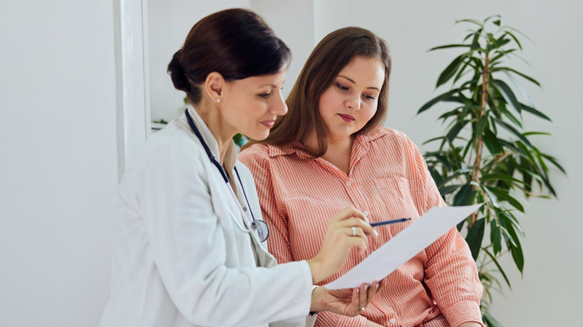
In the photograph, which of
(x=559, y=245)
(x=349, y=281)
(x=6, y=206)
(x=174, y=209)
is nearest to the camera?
(x=174, y=209)

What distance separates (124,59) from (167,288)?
1322 mm

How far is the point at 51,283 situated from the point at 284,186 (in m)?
0.85

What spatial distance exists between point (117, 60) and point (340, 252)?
1385 millimetres

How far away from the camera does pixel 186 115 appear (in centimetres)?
113

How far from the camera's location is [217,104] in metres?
1.12

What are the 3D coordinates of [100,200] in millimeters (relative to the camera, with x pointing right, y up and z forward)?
(-716, -139, 1948)

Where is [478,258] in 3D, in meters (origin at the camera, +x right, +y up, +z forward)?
(1.12, -0.57, 3.11)

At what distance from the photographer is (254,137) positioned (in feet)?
3.76

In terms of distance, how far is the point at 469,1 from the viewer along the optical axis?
297 centimetres

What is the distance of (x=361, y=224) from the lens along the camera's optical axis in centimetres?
106

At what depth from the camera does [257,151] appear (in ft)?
5.38

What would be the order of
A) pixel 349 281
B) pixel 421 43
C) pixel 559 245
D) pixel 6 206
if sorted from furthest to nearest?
pixel 421 43, pixel 559 245, pixel 6 206, pixel 349 281

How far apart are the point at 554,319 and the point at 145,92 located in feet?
7.64

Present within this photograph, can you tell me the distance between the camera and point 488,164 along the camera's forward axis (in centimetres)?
266

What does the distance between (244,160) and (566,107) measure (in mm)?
1835

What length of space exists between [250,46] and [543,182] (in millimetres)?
2181

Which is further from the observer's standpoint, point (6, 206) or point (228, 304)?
point (6, 206)

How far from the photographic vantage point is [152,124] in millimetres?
2273

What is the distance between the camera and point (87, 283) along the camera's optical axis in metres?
1.90

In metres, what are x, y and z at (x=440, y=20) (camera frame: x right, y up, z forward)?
(0.88, 0.85, 3.07)

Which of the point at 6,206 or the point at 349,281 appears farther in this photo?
the point at 6,206
